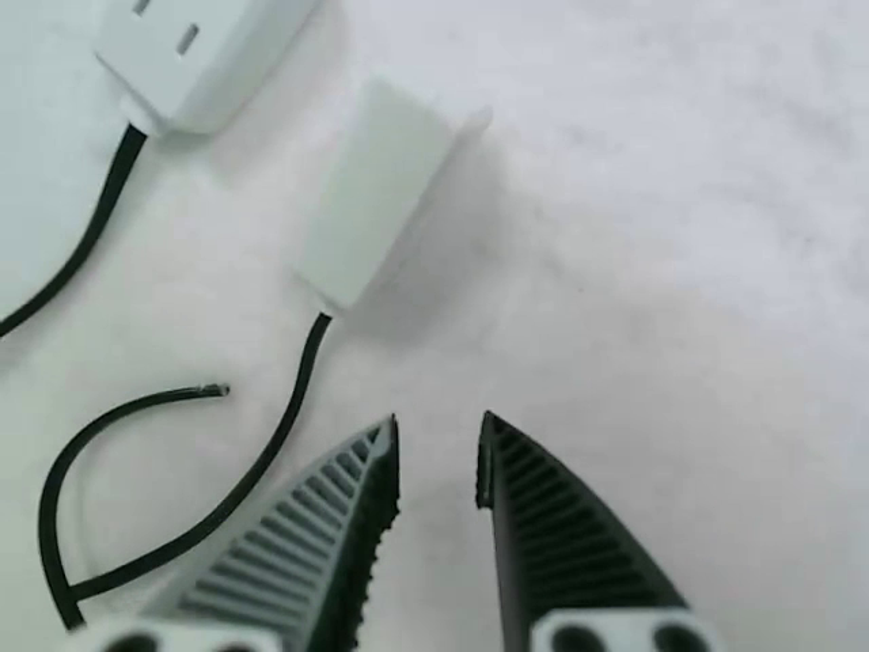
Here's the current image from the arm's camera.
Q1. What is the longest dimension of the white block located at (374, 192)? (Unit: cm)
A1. 4.7 cm

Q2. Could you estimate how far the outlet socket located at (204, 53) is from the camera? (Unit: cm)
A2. 13.7 cm

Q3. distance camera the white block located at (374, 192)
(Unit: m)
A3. 0.134 m

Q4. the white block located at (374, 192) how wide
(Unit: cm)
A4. 2.0 cm

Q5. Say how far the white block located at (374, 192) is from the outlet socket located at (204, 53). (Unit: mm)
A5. 49 mm

